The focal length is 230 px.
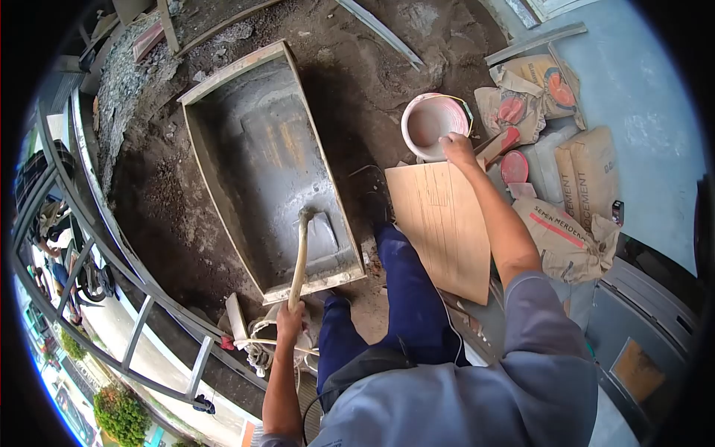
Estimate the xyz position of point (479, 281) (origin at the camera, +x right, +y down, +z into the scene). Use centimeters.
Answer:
(44.3, 18.7, 78.3)

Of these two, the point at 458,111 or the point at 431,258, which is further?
the point at 431,258

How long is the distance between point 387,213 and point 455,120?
0.540 metres

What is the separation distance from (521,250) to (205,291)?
5.062ft

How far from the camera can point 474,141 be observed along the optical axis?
993mm

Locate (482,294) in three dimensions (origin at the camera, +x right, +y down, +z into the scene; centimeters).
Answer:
(46.9, 24.4, 78.9)

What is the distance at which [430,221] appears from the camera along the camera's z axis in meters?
0.913

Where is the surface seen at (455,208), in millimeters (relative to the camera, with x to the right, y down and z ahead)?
(329, -85, 772)

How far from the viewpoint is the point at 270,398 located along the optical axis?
0.363 metres

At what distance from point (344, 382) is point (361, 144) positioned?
0.947 metres

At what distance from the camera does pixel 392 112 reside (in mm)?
944

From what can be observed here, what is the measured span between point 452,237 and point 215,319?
1.529 metres

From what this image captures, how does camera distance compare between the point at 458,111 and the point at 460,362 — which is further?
the point at 458,111

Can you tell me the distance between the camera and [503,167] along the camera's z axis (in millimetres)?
853

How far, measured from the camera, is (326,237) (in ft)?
3.525

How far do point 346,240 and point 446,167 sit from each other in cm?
57.0

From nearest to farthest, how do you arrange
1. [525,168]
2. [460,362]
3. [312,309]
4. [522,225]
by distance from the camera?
[522,225], [460,362], [525,168], [312,309]

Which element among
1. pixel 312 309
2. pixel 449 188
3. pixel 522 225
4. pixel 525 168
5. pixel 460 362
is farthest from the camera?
pixel 312 309

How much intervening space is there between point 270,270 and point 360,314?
603 mm

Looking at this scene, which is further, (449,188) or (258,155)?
(258,155)

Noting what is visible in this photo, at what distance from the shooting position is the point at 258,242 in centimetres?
104.7

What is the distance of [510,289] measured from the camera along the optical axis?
0.964 feet

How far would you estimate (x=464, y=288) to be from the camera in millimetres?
866
